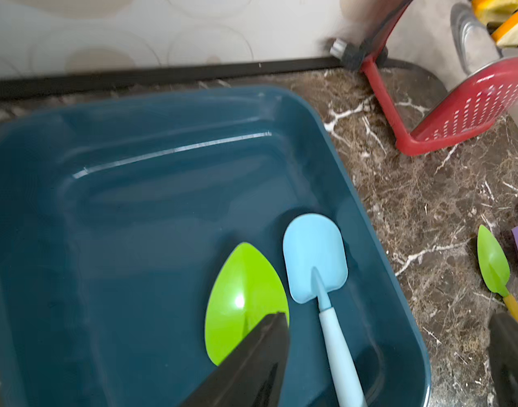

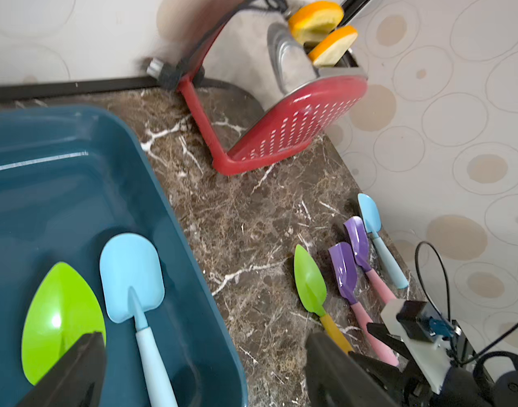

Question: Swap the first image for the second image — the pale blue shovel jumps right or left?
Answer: Left.

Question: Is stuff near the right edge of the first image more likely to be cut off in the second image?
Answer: No.

